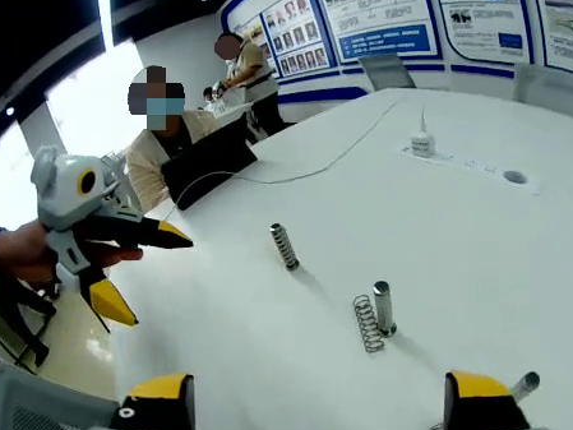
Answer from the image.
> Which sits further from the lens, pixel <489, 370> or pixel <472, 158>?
Pixel <472, 158>
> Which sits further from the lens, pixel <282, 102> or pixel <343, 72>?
Pixel <282, 102>
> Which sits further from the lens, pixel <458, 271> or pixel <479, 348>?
Pixel <458, 271>
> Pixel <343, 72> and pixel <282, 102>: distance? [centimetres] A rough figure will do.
138 cm
